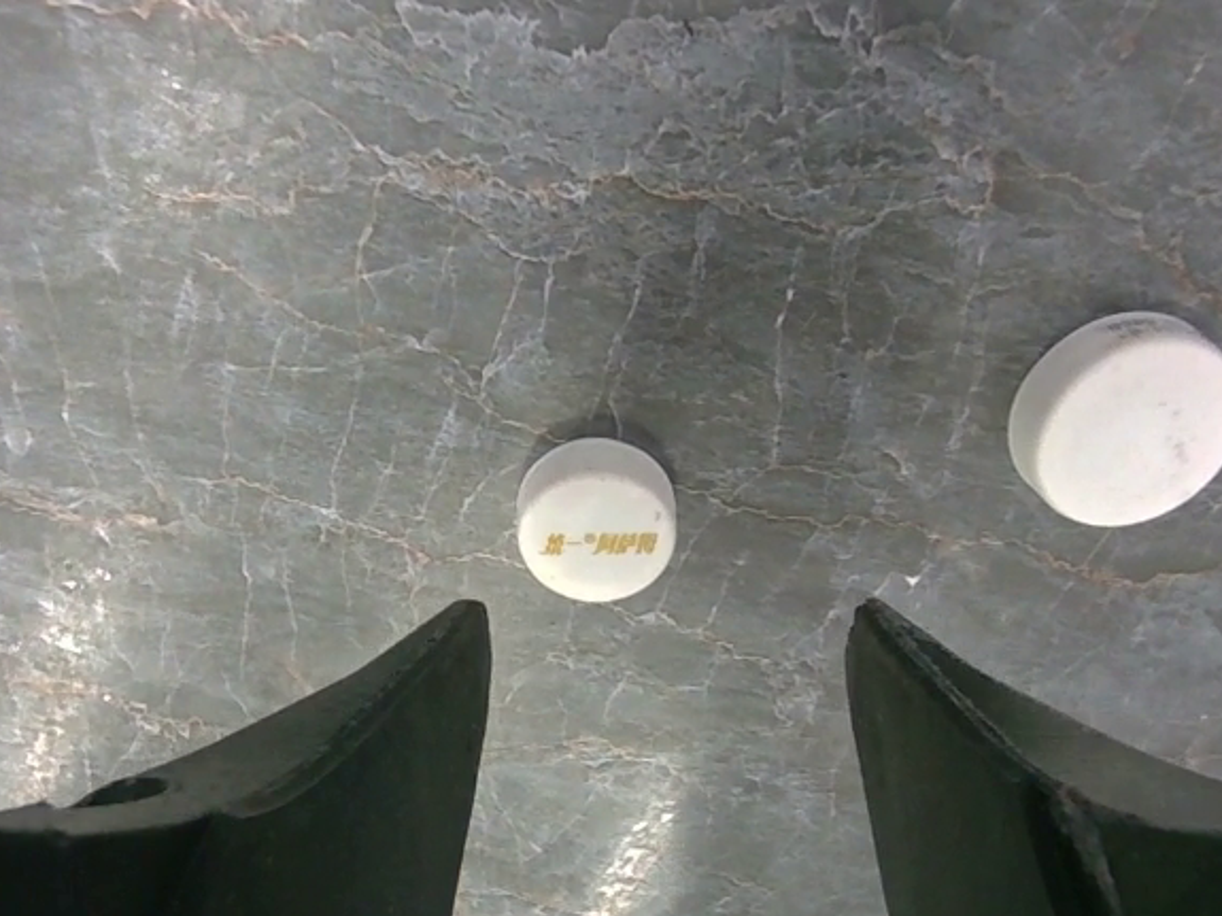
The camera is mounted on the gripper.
**Question:** Does a 5cm opening suffice to grasp the white cap located at 1129,402 across its width?
(A) No (B) Yes
**Answer:** (B)

